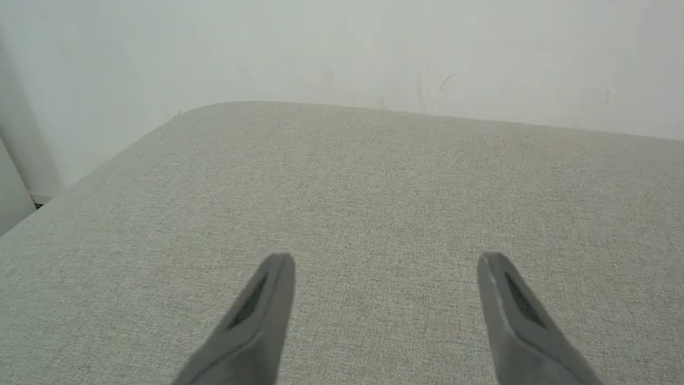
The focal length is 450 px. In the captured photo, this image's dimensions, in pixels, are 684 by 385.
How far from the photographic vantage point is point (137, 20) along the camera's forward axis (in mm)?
751

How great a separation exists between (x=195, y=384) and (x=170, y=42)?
77.5cm

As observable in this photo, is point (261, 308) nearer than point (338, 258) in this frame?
Yes

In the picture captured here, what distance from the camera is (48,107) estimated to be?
0.906 m

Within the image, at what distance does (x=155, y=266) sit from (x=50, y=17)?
68.9cm

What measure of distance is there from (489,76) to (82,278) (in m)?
0.547

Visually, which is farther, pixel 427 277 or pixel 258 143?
pixel 258 143

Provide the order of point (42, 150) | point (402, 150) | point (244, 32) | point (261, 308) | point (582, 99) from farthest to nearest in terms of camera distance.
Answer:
1. point (42, 150)
2. point (244, 32)
3. point (582, 99)
4. point (402, 150)
5. point (261, 308)

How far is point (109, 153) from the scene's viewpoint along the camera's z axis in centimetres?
92.3

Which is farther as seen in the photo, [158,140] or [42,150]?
[42,150]

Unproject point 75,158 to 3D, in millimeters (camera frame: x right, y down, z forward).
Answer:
(-524, -66, 961)

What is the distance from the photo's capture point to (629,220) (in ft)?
0.968

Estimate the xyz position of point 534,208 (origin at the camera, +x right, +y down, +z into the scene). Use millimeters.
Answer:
(141, 12, 317)

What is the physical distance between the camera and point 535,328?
0.075m

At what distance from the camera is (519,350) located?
0.238ft

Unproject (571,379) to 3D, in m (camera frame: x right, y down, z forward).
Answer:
(0.033, 0.028, 0.062)

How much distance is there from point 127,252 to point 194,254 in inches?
1.86

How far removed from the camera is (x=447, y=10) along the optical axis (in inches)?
23.78

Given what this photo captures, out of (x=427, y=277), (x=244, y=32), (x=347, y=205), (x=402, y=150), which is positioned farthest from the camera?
(x=244, y=32)

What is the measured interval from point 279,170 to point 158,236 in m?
0.112

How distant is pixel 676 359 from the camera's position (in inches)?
8.04

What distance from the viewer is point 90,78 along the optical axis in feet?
2.750

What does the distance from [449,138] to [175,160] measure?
0.854ft
